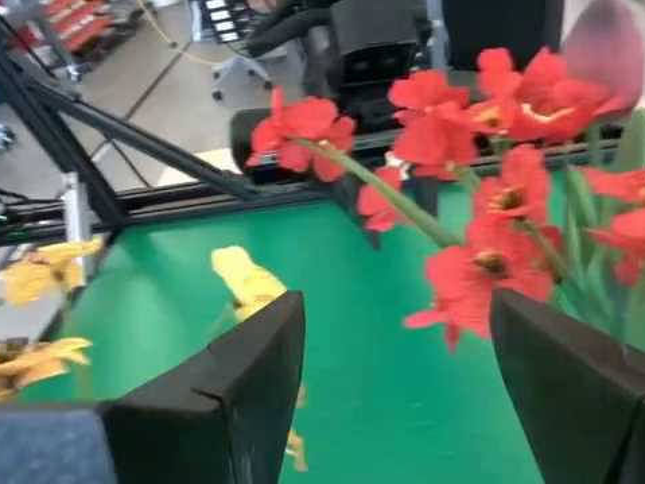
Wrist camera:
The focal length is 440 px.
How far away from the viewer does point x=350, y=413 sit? About 36.6 centimetres
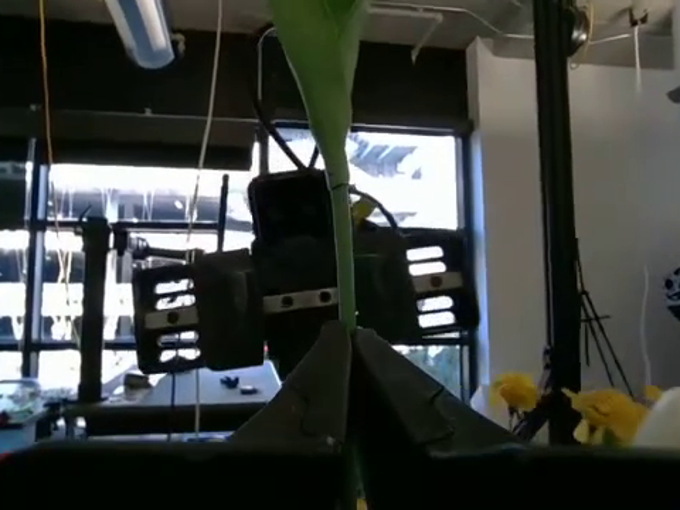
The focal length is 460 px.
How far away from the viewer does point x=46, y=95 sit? About 235.8 centimetres
